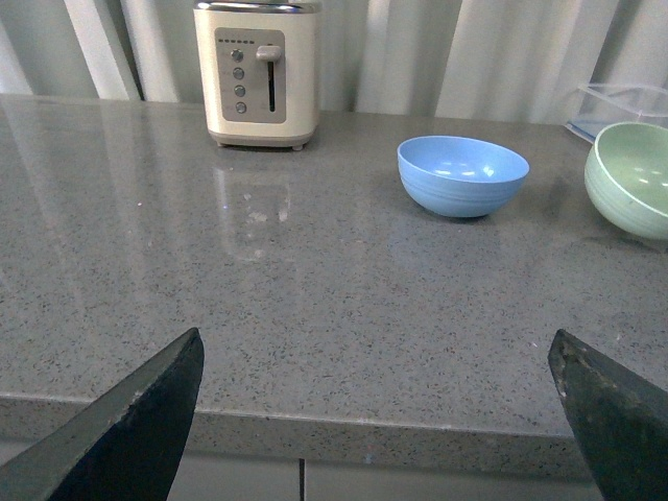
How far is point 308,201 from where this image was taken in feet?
1.480

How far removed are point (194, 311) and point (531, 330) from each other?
0.779 ft

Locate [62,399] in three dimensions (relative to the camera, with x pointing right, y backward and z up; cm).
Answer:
(-15.1, -22.8, -7.9)

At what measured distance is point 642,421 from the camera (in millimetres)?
74

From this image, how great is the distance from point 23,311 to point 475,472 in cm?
31.3

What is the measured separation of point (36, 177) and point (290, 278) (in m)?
0.364

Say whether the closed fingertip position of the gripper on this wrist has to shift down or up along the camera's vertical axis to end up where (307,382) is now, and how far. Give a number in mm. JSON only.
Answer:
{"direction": "down", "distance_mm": 53}

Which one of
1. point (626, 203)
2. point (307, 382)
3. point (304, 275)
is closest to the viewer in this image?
point (307, 382)

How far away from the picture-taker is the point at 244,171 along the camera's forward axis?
1.694ft

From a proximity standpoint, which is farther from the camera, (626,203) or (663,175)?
(663,175)

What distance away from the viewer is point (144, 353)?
25.8 centimetres

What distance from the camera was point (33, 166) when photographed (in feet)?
1.668

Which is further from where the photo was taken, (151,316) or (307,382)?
(151,316)

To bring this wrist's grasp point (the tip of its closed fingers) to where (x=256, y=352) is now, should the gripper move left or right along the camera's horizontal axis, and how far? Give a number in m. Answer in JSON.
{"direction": "left", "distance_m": 0.058}

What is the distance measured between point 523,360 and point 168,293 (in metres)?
0.252

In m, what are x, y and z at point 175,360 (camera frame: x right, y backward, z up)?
(-0.032, -0.084, -0.021)

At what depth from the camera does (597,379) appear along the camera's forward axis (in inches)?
3.28

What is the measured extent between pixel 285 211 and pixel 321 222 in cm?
4.4

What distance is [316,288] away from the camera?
32.1 centimetres

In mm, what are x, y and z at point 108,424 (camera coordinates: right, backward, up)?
(-37, -67, -27)

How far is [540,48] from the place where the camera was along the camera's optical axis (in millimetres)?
727

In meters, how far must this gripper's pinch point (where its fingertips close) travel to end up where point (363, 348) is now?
0.173

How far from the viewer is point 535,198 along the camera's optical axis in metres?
0.483

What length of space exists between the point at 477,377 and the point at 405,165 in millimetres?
226

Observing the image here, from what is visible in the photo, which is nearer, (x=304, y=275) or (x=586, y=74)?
(x=304, y=275)

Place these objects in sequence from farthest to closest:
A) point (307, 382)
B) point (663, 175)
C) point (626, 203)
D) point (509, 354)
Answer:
point (663, 175)
point (626, 203)
point (509, 354)
point (307, 382)

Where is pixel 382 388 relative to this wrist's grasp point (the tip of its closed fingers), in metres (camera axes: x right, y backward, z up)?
(0.019, -0.142, -0.056)
